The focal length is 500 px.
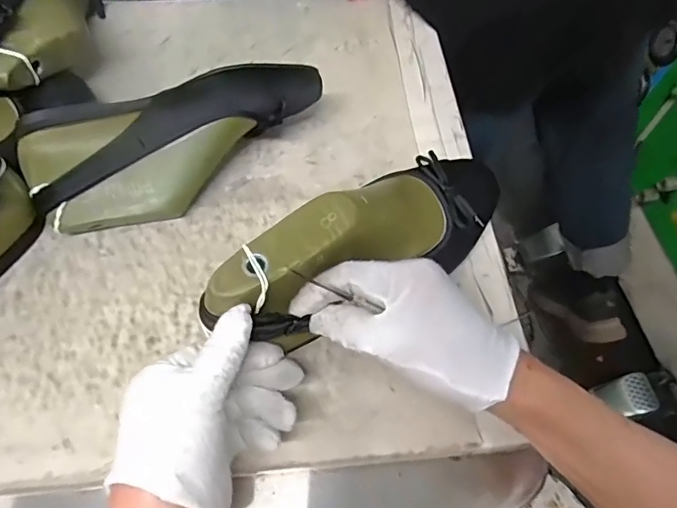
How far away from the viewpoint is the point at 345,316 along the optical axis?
29.7 centimetres

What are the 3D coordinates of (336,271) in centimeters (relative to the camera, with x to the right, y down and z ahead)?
(-0.1, 1.0, 29.3)

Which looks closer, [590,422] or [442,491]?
[590,422]

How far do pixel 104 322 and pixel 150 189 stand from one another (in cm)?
10.6

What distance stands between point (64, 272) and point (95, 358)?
8.2 cm

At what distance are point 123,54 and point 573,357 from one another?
116.5 cm

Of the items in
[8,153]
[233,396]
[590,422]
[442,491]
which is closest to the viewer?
[590,422]

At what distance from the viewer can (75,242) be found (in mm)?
407

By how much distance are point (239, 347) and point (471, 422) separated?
167 mm

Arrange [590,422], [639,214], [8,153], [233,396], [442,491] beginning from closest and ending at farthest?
[590,422] < [233,396] < [442,491] < [8,153] < [639,214]

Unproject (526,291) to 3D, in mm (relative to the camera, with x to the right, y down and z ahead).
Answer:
(486, 96, 1290)

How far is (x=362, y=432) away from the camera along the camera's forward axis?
1.096ft

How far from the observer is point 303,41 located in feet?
1.739

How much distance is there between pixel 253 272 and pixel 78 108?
0.228 metres

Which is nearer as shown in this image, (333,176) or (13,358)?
(13,358)

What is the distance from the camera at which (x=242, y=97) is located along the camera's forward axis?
397 mm

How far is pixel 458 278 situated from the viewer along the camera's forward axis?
39.1 cm

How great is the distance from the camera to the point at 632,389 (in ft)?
3.507

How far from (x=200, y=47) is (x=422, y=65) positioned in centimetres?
23.5

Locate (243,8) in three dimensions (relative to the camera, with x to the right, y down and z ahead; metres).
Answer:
(-0.108, -0.281, 0.568)

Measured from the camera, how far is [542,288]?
45.51 inches

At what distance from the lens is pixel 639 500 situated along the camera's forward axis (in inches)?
10.75

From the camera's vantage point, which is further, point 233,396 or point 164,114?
point 164,114
